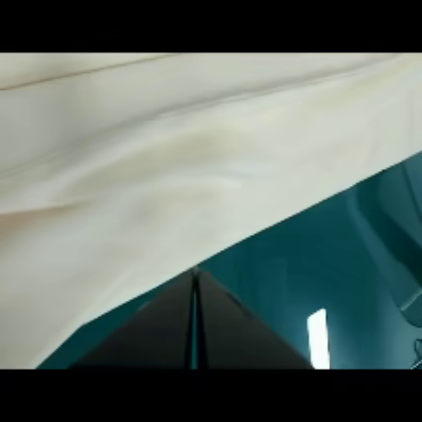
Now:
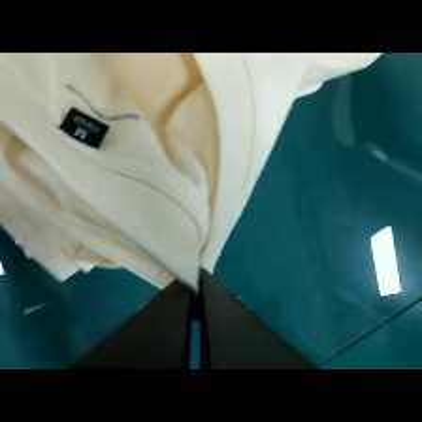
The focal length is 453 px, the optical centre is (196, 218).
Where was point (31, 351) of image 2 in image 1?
out of view
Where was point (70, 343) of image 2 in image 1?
out of view
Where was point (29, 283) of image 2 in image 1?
out of view
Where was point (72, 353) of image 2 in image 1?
out of view
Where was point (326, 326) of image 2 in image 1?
out of view
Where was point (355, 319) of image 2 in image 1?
out of view
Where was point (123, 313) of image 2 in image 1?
out of view
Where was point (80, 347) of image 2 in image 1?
out of view
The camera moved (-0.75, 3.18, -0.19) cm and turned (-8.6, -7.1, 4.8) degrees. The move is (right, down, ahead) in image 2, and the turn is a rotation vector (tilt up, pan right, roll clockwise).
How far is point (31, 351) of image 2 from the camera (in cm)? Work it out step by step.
Match in image 1: out of view, so can't triangulate
Depth ≈ 30.0 cm
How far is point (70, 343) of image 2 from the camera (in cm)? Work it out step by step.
Match in image 1: out of view, so can't triangulate
Depth ≈ 31.0 cm
